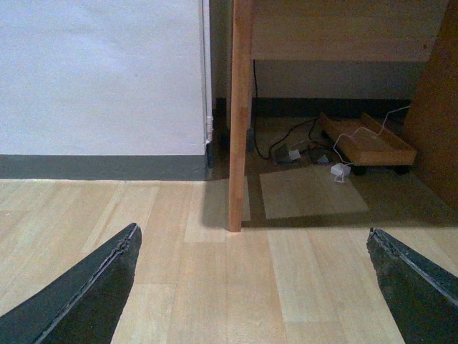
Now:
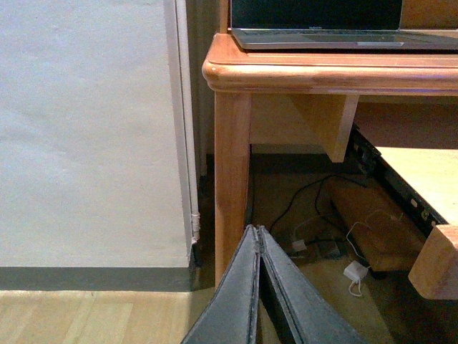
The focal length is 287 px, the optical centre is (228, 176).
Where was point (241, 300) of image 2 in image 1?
on the gripper
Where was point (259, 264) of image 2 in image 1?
on the gripper
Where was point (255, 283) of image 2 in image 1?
on the gripper
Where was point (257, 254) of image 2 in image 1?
on the gripper
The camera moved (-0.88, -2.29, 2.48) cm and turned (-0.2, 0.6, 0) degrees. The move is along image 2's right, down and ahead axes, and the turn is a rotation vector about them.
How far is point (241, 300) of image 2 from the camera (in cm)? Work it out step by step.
Match in image 1: it moves with the camera, so can't triangulate
Estimated depth: about 6.5 cm
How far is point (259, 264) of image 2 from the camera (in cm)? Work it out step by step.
Match in image 1: it moves with the camera, so can't triangulate
Estimated depth: about 7.9 cm
